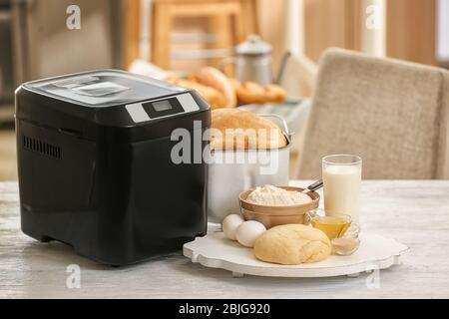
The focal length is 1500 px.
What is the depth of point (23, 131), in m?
2.570
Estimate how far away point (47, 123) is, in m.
2.495
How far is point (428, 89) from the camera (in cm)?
337.9
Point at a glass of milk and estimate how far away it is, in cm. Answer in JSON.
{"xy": [342, 186], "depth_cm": 260.0}
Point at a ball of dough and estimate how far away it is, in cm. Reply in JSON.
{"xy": [292, 245], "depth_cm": 240.1}
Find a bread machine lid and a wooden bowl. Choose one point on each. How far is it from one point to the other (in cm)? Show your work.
Bread machine lid: pixel (104, 88), depth ≈ 255.2 cm
Wooden bowl: pixel (278, 211), depth ≈ 250.6 cm
Gap across the image ≈ 36.1 cm
Depth gap = 255.2 - 250.6 = 4.6 cm
Distance = √(gap across the image² + depth gap²) = √(36.1² + 4.6²) = 36.4 cm
